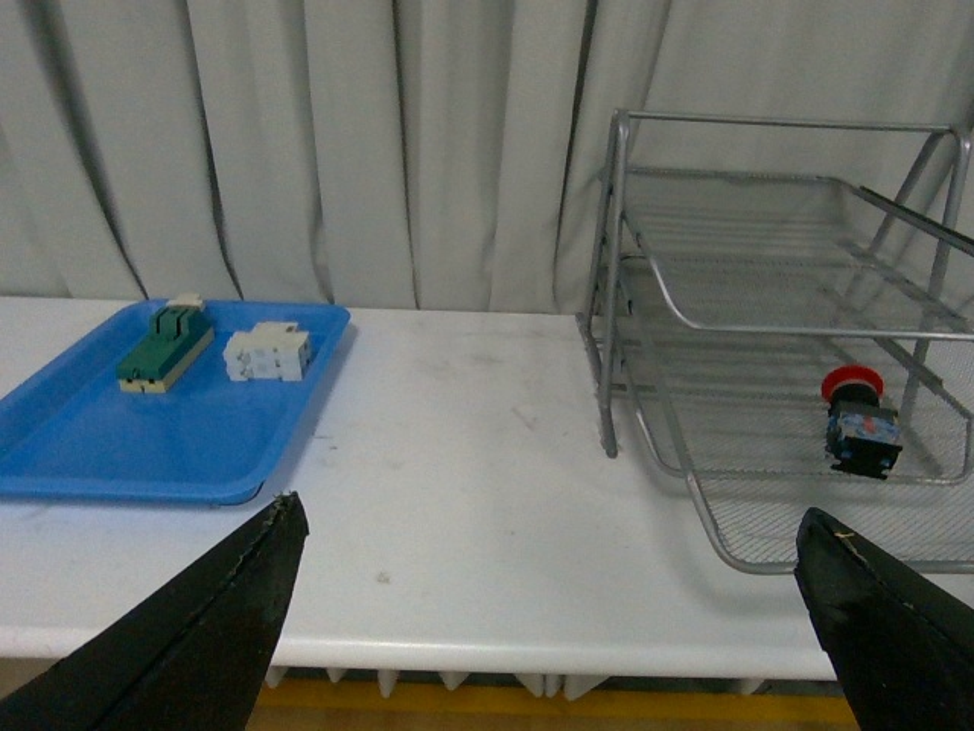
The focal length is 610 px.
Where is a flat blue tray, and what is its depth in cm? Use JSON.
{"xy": [92, 442], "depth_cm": 54.1}
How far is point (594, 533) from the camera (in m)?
0.458
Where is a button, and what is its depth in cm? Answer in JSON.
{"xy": [860, 419], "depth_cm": 38.4}
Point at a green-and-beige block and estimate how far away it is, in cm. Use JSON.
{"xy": [165, 347], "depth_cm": 64.0}
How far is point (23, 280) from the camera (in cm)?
78.3
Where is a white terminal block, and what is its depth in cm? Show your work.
Position in the image: (268, 354)
Edge pixels: (224, 351), (311, 351)
Apparent size = 311 - 224 = 87 px
Actual size: about 8.7 cm
Depth = focal length * actual size / apparent size = 610 * 8.7 / 87 = 61.0 cm
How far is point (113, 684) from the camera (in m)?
0.061
